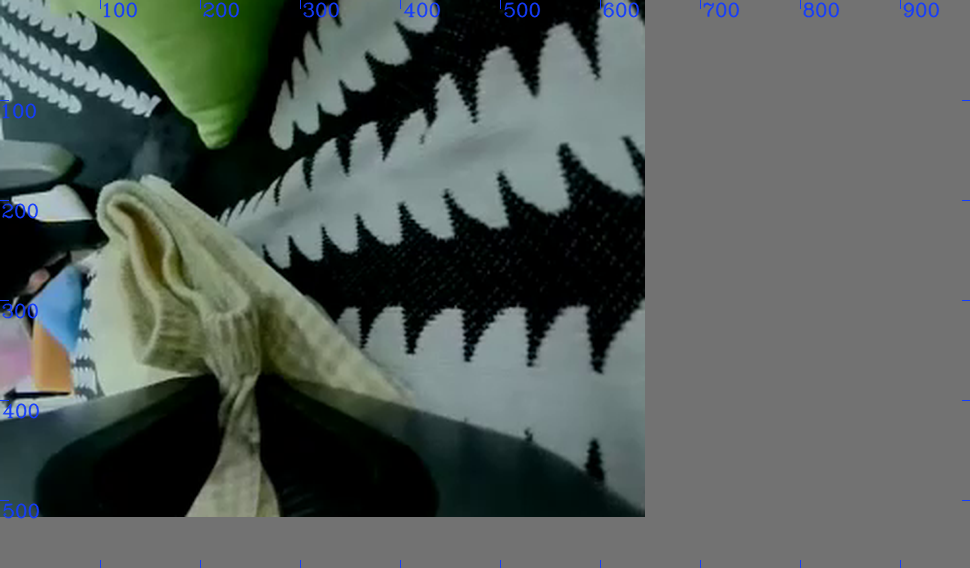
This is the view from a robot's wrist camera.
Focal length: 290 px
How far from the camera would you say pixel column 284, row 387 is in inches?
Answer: Approx. 4.1 in.
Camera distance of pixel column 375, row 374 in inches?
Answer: Approx. 4.1 in.
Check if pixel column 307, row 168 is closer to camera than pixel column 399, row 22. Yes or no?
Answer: No.
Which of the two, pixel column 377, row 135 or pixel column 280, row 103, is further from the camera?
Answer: Pixel column 280, row 103.
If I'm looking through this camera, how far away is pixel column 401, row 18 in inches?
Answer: Approx. 3.0 in.
